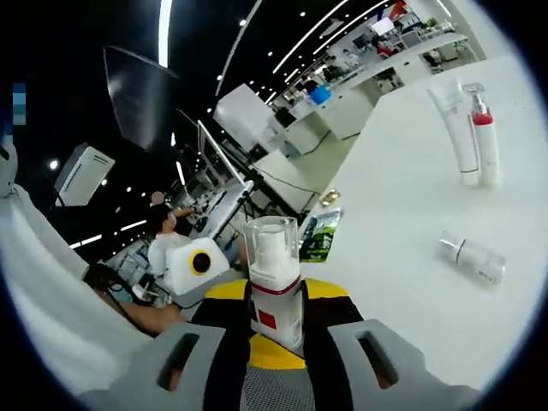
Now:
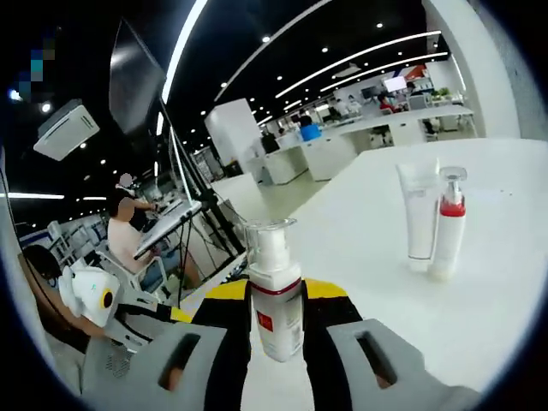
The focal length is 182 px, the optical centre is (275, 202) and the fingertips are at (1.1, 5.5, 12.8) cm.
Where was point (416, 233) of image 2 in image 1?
[461, 147]
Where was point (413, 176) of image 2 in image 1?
[444, 96]
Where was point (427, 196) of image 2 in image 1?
[459, 112]
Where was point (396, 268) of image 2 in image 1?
[452, 186]
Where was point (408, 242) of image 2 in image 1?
[457, 157]
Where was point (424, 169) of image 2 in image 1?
[450, 88]
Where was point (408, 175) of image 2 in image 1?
[441, 96]
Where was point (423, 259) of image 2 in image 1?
[472, 171]
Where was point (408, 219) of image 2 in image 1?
[450, 136]
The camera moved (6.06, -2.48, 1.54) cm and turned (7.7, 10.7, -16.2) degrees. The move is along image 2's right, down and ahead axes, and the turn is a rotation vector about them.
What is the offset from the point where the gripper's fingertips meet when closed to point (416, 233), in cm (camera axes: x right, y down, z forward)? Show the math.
Same point in image 1: (461, 147)
Lens distortion: too large to triangulate
Estimated depth ≈ 18.6 cm
Right of the camera ≈ 18.9 cm
Down from the camera ≈ 4.2 cm
From the fingertips = (right, down, depth) - fingertips = (18.9, 4.2, 18.6) - (1.1, 5.5, 12.8) = (17.8, -1.3, 5.8) cm
Between the fingers? no
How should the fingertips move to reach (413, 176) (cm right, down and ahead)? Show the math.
Same point in image 1: (444, 96)
Lens distortion: too large to triangulate
Estimated depth ≈ 16.9 cm
Right of the camera ≈ 16.4 cm
Down from the camera ≈ -3.0 cm
From the fingertips = (right, down, depth) - fingertips = (16.4, -3.0, 16.9) - (1.1, 5.5, 12.8) = (15.3, -8.5, 4.1) cm
Between the fingers? no
